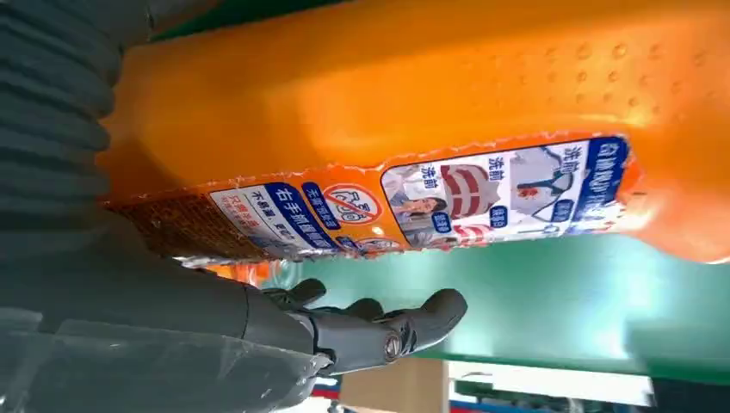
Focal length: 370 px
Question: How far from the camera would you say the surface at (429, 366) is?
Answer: About 0.746 m from the camera.

